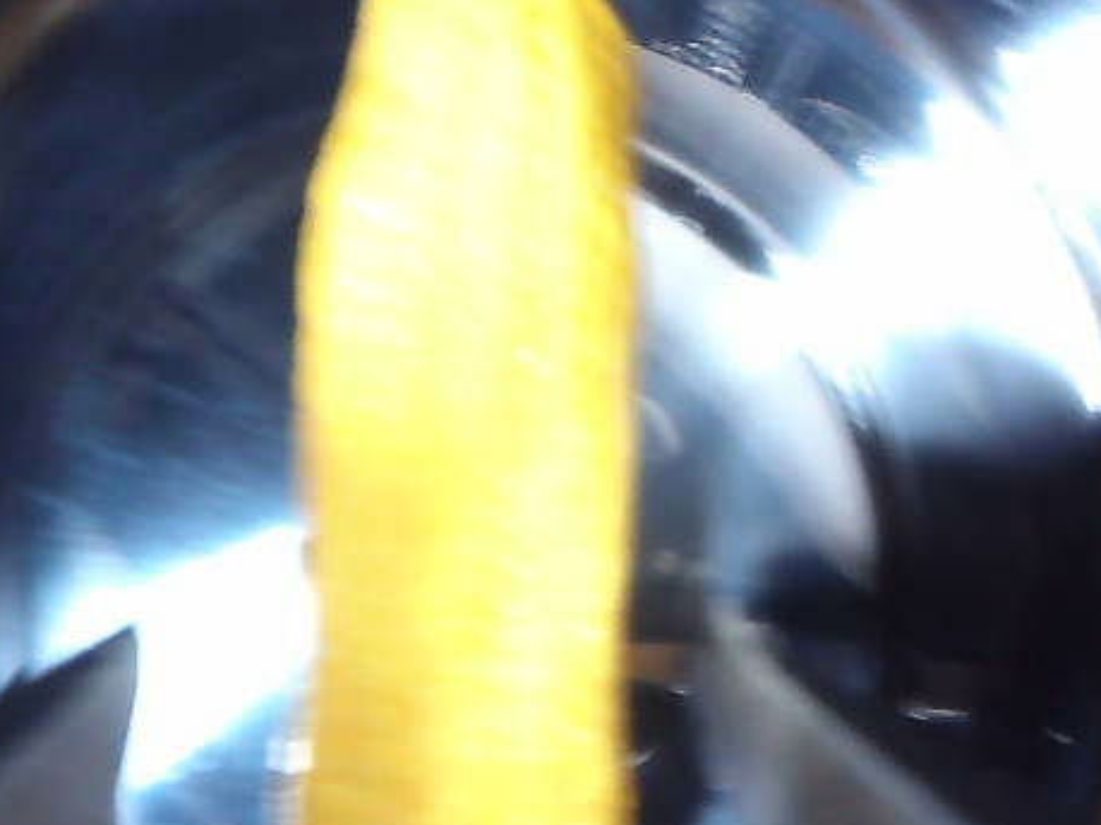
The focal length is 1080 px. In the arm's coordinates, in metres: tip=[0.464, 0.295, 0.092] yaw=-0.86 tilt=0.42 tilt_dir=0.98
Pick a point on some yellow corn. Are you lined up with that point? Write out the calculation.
Yellow corn: at (468, 466)
Going straight down, the gripper lands at: (452, 644)
Gap right in the image ≈ 0.002 m
Gap up in the image ≈ 0.022 m
Image right, in the arm's axes = (cos(yaw), sin(yaw)) = (cos(-0.86), sin(-0.86)) = (0.652, -0.758)
Image up, in the arm's axes = (-sin(yaw), cos(yaw)) = (0.758, 0.652)
Move = gap right · image right + gap up · image up = 0.002 · (0.652, -0.758) + 0.022 · (0.758, 0.652) = (0.018, 0.013) m
Goal = tip + move = (0.464, 0.295) + (0.018, 0.013) = (0.482, 0.308) m
Distance to move = √(0.018² + 0.013²) = 0.022 m
Lined up (within 0.02 m)? 0.022 ≥ 0.02, so no
